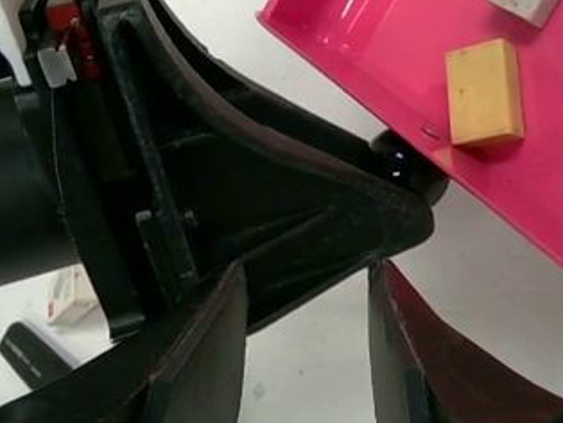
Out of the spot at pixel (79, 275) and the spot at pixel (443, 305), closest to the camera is the spot at pixel (443, 305).
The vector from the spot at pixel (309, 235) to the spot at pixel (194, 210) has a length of 0.036 meters.
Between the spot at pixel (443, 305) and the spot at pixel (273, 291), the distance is 0.146 meters.
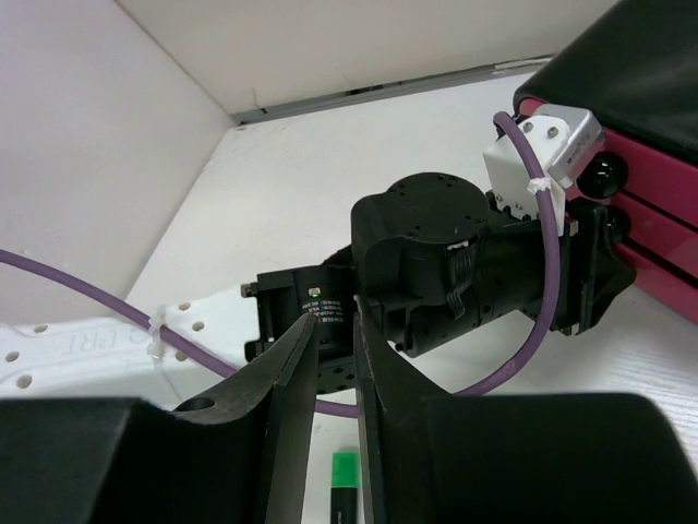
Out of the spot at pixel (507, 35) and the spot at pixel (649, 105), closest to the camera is the spot at pixel (649, 105).
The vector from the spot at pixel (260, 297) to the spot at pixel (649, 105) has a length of 0.251 meters.
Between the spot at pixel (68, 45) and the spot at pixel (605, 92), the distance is 0.823 meters.
